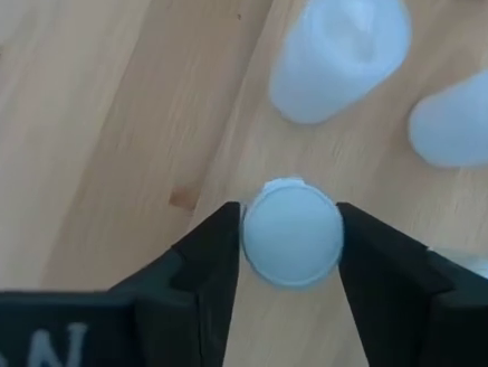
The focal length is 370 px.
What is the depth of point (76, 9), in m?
0.199
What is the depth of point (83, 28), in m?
0.198
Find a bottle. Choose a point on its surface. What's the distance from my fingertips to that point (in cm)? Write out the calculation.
Where the fingertips would meet: at (287, 228), depth ≈ 10.9 cm
Bottle: at (347, 41), depth ≈ 10.5 cm
Ahead = object depth - fingertip depth = 10.5 - 10.9 = -0.4 cm
Right of the fingertips ≈ 1.7 cm
Down from the fingertips ≈ -5.4 cm
Total distance = √(ahead² + right² + down²) = √((-0.4)² + 1.7² + (-5.4)²) = 5.7 cm
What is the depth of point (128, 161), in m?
0.193
